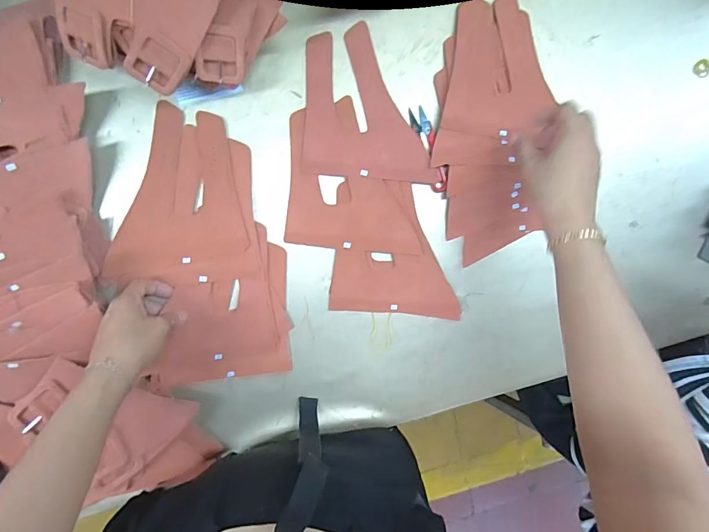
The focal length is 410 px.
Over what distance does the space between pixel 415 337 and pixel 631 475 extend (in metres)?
0.262

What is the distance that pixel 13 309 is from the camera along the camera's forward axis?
1.310 ft

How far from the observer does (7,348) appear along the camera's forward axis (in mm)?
396

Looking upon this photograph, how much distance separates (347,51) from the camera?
46.5 cm

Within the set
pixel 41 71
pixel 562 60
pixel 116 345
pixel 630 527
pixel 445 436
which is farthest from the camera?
pixel 445 436

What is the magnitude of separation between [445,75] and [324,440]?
1.453ft

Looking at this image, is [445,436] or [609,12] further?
[445,436]

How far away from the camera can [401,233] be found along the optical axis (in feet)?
1.605

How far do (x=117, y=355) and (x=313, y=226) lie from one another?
236 mm

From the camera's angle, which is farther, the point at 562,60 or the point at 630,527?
the point at 562,60

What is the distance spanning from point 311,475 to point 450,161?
1.172 feet

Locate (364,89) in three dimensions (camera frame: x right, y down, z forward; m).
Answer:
(0.012, -0.204, 0.472)

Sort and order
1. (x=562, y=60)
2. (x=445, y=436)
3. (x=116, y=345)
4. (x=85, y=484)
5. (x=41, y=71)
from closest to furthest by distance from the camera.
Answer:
(x=85, y=484), (x=116, y=345), (x=41, y=71), (x=562, y=60), (x=445, y=436)

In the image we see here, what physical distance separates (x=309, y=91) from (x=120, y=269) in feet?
0.946

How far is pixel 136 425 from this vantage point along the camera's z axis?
16.72 inches

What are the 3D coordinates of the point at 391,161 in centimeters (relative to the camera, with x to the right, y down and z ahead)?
(4.4, -12.2, 47.9)

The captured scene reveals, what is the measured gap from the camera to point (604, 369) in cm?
32.1

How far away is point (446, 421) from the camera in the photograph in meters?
1.320

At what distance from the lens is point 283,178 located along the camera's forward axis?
1.553 ft

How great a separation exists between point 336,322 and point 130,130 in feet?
1.033

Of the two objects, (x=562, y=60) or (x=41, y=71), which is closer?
(x=41, y=71)

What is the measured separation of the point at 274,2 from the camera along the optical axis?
1.265 feet

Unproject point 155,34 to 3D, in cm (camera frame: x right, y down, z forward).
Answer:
(-18.0, -20.9, 37.0)
